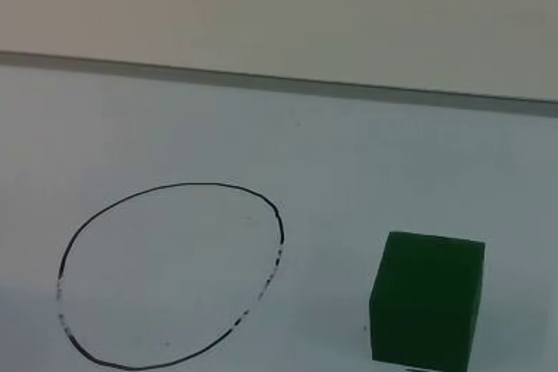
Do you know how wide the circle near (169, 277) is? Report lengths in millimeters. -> I'd say 126 millimeters.
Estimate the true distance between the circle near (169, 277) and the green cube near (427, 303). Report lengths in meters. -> About 0.17 meters.
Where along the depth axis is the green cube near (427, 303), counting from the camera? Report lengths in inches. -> Close to 16 inches.
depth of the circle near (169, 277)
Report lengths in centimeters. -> 50 centimeters or so.
